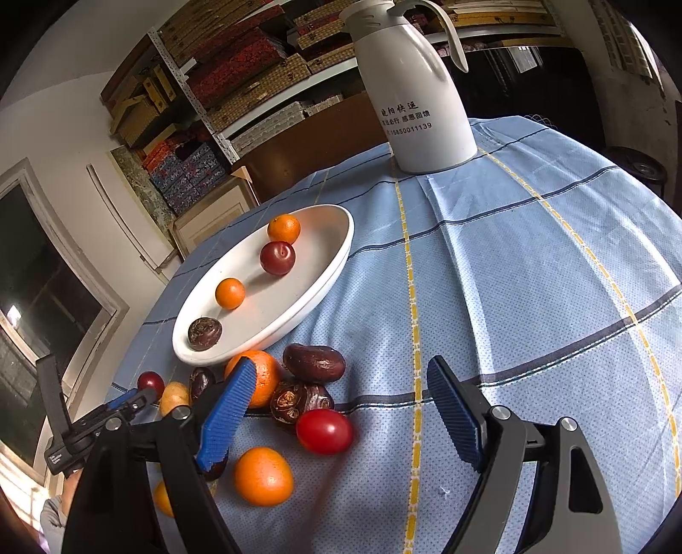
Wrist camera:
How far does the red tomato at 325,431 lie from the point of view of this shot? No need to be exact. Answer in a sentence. Judging by eye, the red tomato at 325,431 is 127 mm from the camera.
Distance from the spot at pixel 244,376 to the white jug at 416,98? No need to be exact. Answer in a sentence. The direct distance between the white jug at 416,98 and the spot at pixel 244,376 works out to 371 mm.
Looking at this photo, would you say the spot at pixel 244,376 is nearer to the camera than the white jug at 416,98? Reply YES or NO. YES
